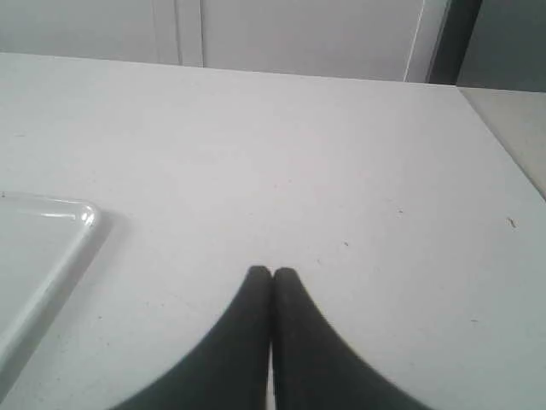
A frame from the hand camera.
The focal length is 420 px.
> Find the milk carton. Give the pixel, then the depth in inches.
I can't find the milk carton in this picture.
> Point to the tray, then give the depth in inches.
51,235, 14.4 inches
